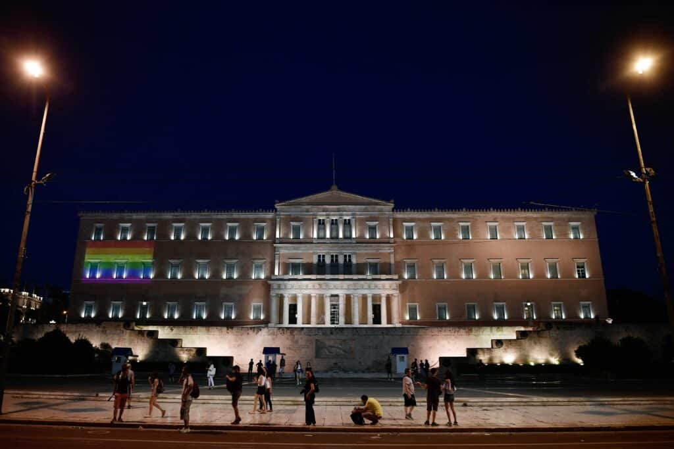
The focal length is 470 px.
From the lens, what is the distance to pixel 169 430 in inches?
517

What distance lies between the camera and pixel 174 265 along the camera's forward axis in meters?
54.2

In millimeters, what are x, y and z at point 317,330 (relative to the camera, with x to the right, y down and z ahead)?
(-1700, 9337, 41062)

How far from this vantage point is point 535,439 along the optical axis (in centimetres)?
1202

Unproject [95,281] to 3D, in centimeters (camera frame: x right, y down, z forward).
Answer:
(-2773, 658, 5391)

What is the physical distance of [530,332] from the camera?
4012cm

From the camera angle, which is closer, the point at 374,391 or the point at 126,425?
the point at 126,425

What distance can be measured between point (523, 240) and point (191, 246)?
38365 mm

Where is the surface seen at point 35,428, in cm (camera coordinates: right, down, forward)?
(-846, 572, 1315)

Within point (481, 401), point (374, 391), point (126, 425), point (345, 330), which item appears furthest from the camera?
point (345, 330)

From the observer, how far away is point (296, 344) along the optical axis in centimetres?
4081

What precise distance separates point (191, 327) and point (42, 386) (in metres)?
19.0

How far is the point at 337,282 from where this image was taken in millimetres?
50438

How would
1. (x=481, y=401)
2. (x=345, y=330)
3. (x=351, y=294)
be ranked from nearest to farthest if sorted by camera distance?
(x=481, y=401)
(x=345, y=330)
(x=351, y=294)

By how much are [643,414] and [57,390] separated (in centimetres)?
2396

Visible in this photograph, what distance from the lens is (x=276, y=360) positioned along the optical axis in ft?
131

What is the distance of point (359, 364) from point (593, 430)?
28209 mm

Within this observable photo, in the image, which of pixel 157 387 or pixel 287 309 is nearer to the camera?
pixel 157 387

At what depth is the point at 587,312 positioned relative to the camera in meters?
51.4

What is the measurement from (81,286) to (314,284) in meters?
27.2

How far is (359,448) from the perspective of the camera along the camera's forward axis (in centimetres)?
1049

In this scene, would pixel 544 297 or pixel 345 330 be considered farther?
pixel 544 297

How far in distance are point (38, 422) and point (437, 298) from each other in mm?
43311
